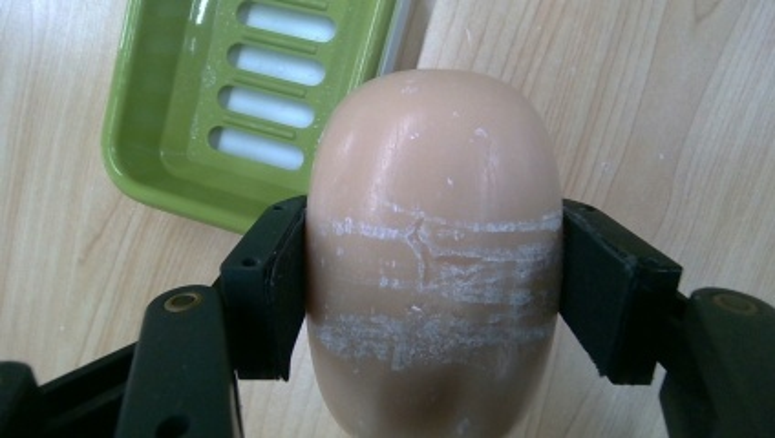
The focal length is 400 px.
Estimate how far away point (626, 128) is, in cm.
15.1
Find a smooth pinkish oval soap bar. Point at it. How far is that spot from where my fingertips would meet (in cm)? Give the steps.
Where the fingertips would meet: pixel (423, 226), depth ~ 11.2 cm
Smooth pinkish oval soap bar: pixel (434, 207), depth ~ 7.1 cm
Ahead = object depth - fingertip depth = 7.1 - 11.2 = -4.1 cm
Right of the fingertips ~ -0.2 cm
Down from the fingertips ~ -0.4 cm
Distance = sqrt(ahead**2 + right**2 + down**2) = sqrt((-4.1)**2 + (-0.2)**2 + (-0.4)**2) = 4.1 cm
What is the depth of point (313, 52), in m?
0.157
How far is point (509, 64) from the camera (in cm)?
15.5
